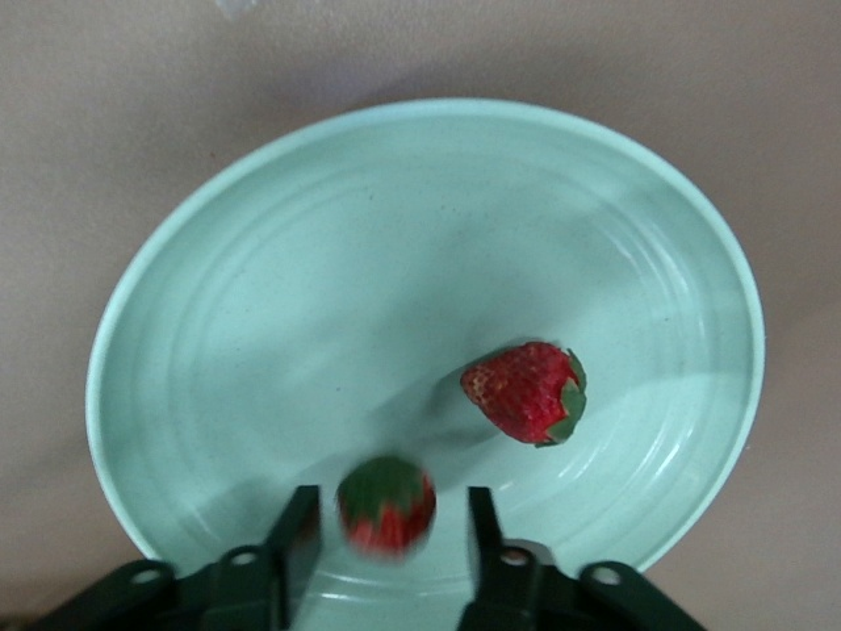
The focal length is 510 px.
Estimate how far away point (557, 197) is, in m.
0.14
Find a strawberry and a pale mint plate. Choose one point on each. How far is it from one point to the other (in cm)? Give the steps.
Strawberry: pixel (527, 388), depth: about 14.7 cm
Pale mint plate: pixel (293, 325), depth: about 15.2 cm
Offset in the image plane: about 7.1 cm
Depth offset = 15.2 - 14.7 = 0.5 cm
Distance = sqrt(offset in the image plane^2 + depth offset^2) = sqrt(7.1^2 + 0.5^2) = 7.1 cm
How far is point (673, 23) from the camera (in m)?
0.13
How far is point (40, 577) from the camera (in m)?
0.19
